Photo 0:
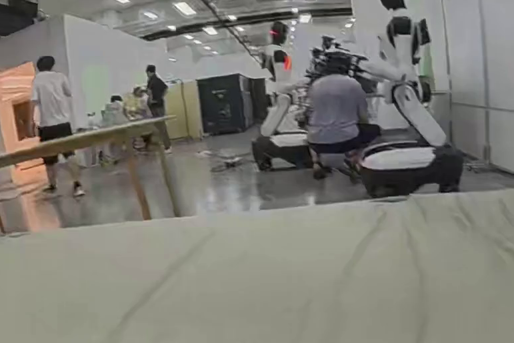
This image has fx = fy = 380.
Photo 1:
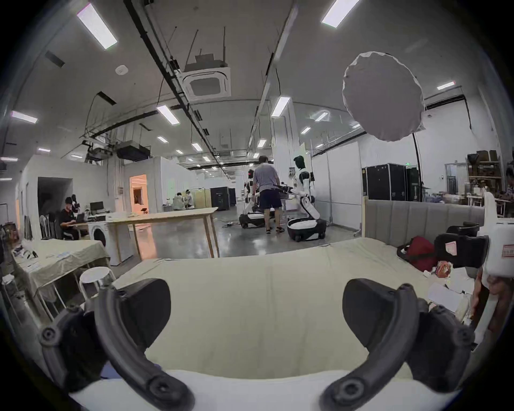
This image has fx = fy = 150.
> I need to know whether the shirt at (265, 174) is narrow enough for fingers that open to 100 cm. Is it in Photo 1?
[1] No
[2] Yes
2
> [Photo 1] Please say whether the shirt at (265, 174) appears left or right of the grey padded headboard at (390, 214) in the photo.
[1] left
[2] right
1
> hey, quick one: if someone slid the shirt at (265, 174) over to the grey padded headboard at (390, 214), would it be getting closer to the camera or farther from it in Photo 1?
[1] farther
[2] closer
2
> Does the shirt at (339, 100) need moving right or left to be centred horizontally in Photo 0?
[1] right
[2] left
2
